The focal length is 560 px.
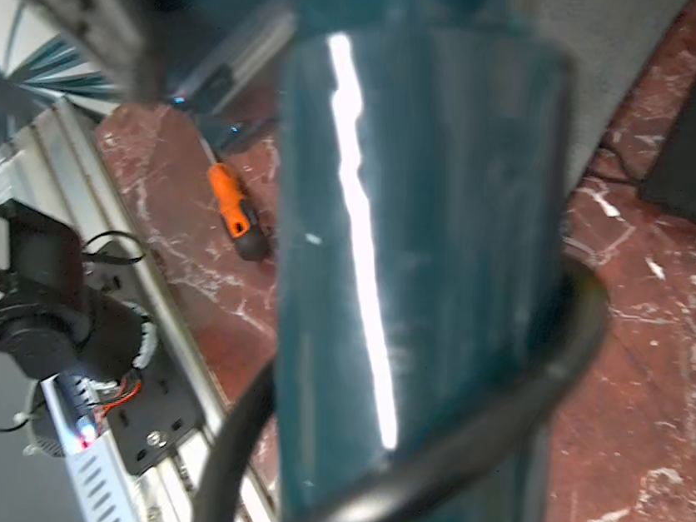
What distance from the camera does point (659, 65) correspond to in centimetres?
41.1

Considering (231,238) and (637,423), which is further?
(231,238)

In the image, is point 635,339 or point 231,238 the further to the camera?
point 231,238

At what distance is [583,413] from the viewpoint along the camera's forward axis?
1.104ft

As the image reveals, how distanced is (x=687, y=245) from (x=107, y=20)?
37.3cm

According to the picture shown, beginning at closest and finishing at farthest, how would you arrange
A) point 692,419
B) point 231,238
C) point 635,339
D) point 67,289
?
point 692,419, point 635,339, point 67,289, point 231,238

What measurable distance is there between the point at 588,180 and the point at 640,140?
0.148ft

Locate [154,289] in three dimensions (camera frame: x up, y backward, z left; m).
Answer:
(-0.025, -0.502, 0.165)

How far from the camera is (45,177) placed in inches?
24.41

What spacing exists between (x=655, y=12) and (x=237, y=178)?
1.175 ft

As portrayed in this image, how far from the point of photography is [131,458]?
17.27 inches

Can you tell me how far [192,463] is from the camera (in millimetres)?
424

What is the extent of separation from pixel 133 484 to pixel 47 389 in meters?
0.13

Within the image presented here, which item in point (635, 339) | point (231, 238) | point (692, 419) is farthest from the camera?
point (231, 238)

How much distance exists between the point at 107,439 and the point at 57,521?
2.68 inches

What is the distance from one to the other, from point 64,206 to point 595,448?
0.53 meters

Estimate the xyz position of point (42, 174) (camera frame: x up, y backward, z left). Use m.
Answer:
(0.080, -0.623, 0.314)

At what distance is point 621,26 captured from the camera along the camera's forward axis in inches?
16.70

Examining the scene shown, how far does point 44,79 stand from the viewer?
64.5 centimetres

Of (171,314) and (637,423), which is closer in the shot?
(637,423)

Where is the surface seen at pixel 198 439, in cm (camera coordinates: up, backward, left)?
(-12.9, -43.1, 11.3)

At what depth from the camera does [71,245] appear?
0.40m

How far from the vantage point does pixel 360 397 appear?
0.06 metres
